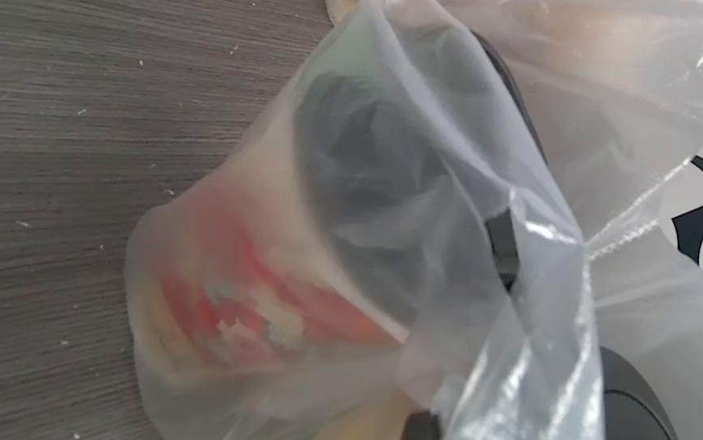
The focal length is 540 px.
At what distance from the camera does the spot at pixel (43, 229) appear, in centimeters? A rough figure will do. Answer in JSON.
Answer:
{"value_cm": 25}
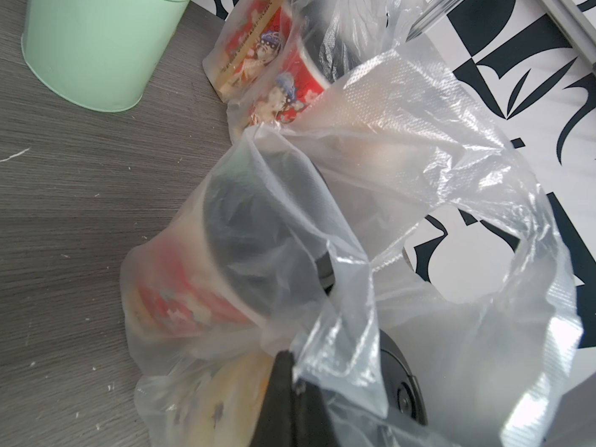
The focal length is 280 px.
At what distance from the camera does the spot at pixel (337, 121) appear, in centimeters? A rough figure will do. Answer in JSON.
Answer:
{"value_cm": 16}
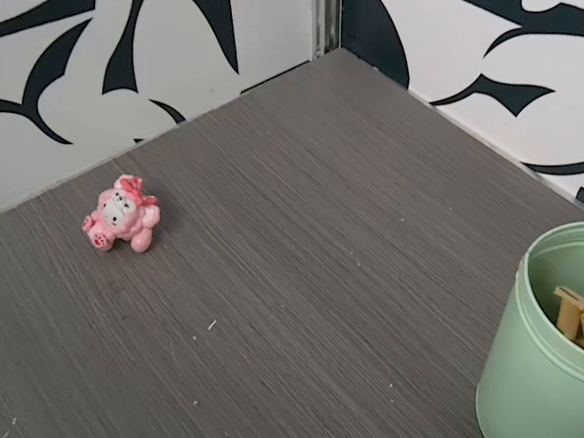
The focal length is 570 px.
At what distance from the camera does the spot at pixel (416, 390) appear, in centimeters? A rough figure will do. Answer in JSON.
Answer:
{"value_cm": 45}
